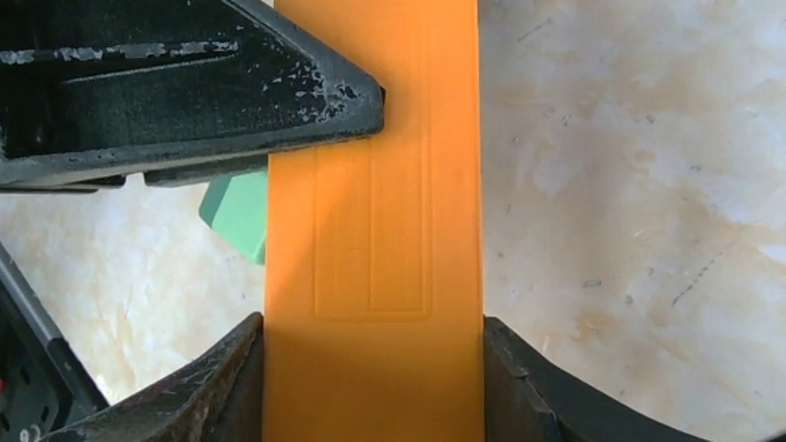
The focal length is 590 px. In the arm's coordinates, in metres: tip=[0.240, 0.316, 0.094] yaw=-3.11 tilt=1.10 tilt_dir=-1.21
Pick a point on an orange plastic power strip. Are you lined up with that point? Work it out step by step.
Orange plastic power strip: at (374, 268)
Going straight down, the gripper lands at: (381, 326)
Offset right in the image ~ 0.009 m
Offset up in the image ~ 0.013 m
Image right, in the arm's axes = (cos(yaw), sin(yaw)) = (cos(-3.11), sin(-3.11)) = (-1.000, -0.032)
Image up, in the arm's axes = (-sin(yaw), cos(yaw)) = (0.032, -1.000)
Move = offset right * image right + offset up * image up = 0.009 * (-1.000, -0.032) + 0.013 * (0.032, -1.000) = (-0.009, -0.013) m
Goal = tip + move = (0.240, 0.316) + (-0.009, -0.013) = (0.231, 0.303) m
Distance to move = sqrt((-0.009)**2 + (-0.013)**2) = 0.016 m
Lined up (within 0.02 m)? 0.016 < 0.02, so yes
